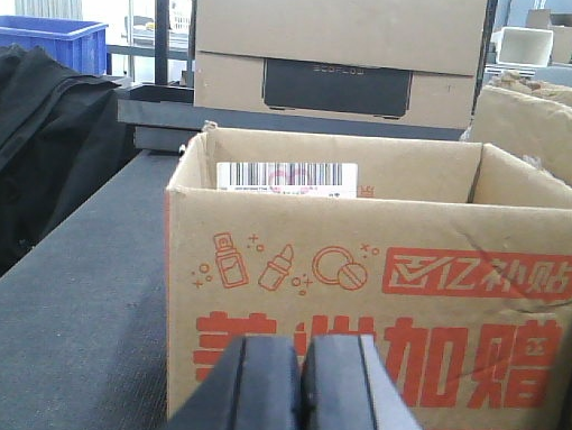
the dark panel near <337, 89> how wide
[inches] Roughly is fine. Probably around 3 in.
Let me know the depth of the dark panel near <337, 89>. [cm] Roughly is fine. Close to 89 cm.
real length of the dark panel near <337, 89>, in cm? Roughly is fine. It comes to about 23 cm.
